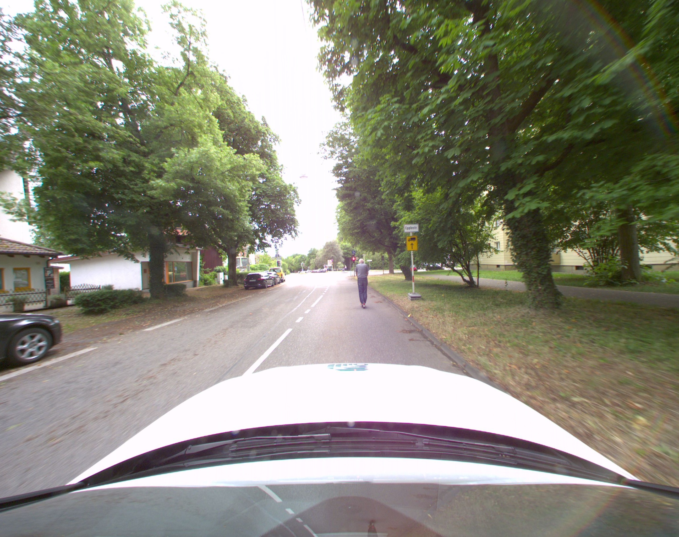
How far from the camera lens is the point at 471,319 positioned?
19.1ft

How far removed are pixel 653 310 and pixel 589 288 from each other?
4.80 m

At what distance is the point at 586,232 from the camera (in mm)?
3891

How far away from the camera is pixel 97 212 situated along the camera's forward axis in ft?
37.3

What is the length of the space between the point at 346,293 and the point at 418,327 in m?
9.24

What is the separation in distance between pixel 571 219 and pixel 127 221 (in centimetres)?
1446

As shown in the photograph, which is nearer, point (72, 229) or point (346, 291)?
point (72, 229)

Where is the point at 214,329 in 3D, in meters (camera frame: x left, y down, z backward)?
(3.42, 1.63, -6.69)

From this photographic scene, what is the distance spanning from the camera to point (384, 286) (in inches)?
666

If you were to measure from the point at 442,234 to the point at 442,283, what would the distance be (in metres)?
7.13

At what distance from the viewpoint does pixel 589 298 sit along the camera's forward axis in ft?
24.9

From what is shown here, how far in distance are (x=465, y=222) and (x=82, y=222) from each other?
51.5ft

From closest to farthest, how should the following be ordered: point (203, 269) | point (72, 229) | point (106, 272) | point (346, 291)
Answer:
point (72, 229) → point (346, 291) → point (106, 272) → point (203, 269)

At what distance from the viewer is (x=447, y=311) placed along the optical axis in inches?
280

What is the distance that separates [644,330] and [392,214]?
14433 millimetres

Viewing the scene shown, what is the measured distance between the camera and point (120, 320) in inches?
342

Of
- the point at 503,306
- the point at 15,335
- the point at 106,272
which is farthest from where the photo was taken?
the point at 106,272

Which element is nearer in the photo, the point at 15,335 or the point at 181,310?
the point at 15,335

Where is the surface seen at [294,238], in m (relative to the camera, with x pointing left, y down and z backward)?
(4.96, -2.80, -25.09)

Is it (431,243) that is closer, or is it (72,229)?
(72,229)

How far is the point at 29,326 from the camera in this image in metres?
4.63

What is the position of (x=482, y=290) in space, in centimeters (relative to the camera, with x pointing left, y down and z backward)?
(-651, 108, -1192)

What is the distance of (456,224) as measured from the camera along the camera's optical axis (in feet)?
35.8
